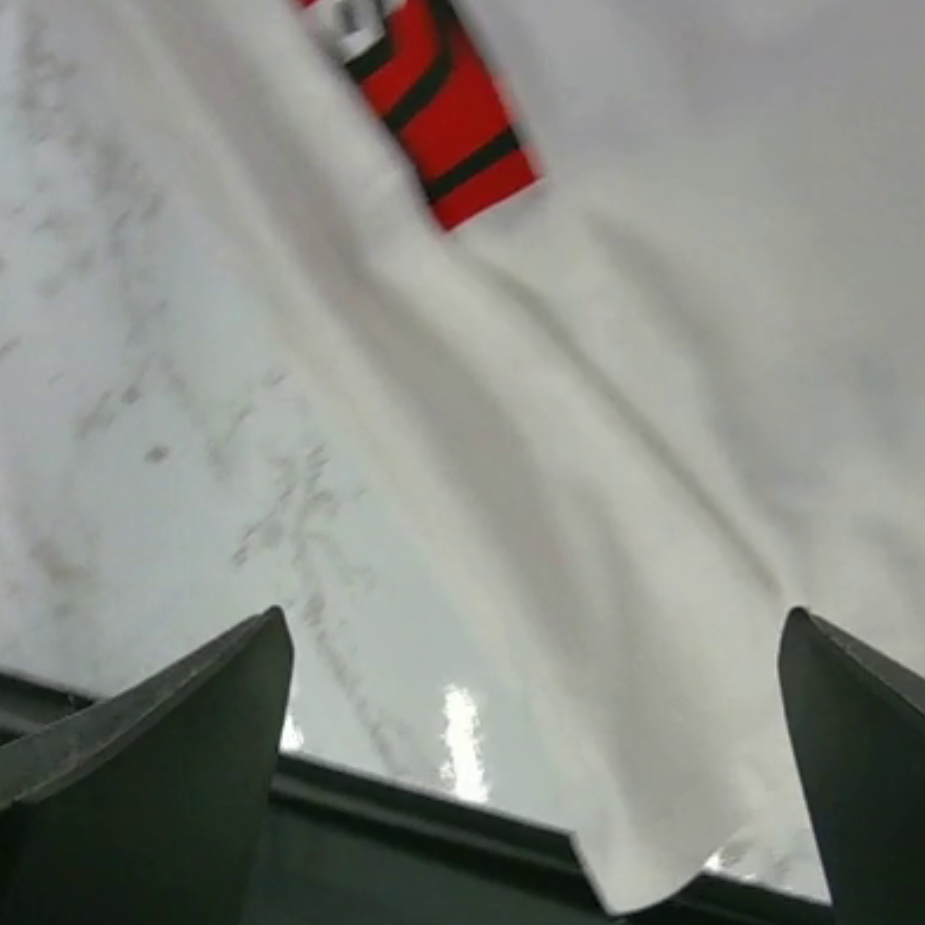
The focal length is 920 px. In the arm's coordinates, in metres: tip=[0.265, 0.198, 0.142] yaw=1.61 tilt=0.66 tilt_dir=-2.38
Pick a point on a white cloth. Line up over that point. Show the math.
White cloth: pixel (827, 330)
Where the gripper would land: (749, 425)
Error right in the image ≈ 0.018 m
Error up in the image ≈ 0.028 m
Image right, in the arm's axes = (cos(yaw), sin(yaw)) = (cos(1.61), sin(1.61)) = (-0.039, 0.999)
Image up, in the arm's axes = (-sin(yaw), cos(yaw)) = (-0.999, -0.039)
Move = error right × image right + error up × image up = 0.018 × (-0.039, 0.999) + 0.028 × (-0.999, -0.039) = (-0.029, 0.017) m
New position = tip + move = (0.265, 0.198) + (-0.029, 0.017) = (0.236, 0.215) m
Distance to move = √((-0.029)² + 0.017²) = 0.034 m
Lined up before moving (within 0.02 m)? 0.034 ≥ 0.02, so no
